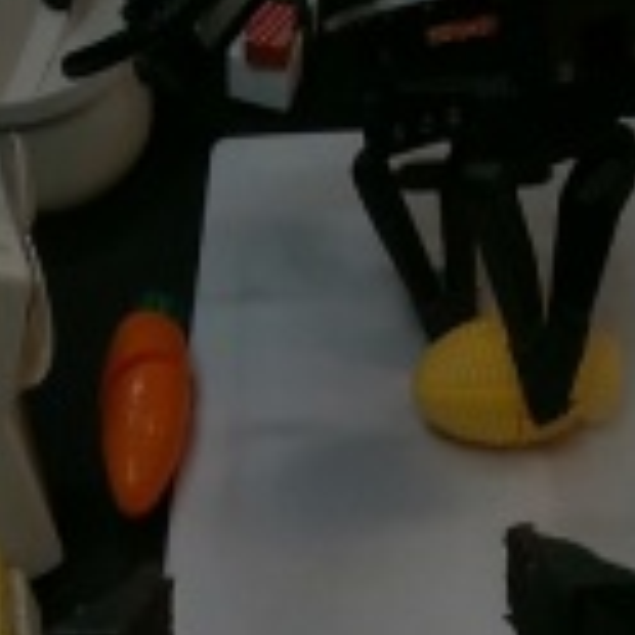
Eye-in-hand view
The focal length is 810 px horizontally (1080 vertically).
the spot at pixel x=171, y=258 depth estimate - 43.0 centimetres.
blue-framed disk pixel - No blue-framed disk in this image.
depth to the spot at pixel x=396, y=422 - 35.8 centimetres.
